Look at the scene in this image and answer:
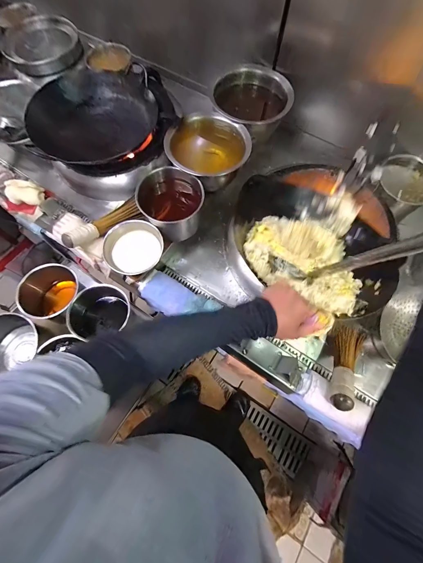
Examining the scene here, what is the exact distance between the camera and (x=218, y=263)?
0.827 meters

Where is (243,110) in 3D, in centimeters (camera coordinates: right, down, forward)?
(12.0, -64.8, 90.2)

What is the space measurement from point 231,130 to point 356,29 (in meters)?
0.478

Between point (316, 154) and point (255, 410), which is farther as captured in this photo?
point (255, 410)

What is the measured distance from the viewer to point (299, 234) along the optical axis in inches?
24.14

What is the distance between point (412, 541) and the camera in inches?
8.11

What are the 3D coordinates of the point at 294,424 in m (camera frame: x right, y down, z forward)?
(0.447, 0.770, 1.279)

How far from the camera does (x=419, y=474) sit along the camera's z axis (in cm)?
22.2

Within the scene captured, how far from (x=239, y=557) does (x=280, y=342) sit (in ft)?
1.864

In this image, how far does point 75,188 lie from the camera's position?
3.166 ft

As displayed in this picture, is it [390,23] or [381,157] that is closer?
[390,23]

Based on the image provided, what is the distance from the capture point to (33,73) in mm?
1062

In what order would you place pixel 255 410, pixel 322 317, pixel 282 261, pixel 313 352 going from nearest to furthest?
pixel 322 317 → pixel 282 261 → pixel 313 352 → pixel 255 410

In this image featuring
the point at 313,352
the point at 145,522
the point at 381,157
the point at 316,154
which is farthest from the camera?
the point at 316,154

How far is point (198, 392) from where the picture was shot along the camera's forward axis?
133.2 centimetres

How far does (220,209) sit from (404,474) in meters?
0.794

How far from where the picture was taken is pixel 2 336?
659 millimetres

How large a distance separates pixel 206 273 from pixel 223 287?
0.255 feet

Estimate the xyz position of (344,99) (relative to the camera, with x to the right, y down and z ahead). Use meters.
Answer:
(0.479, -0.655, 0.857)

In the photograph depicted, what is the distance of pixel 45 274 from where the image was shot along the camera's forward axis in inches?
27.67

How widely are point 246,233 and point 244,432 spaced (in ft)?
3.835

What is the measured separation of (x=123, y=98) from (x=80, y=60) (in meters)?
0.342
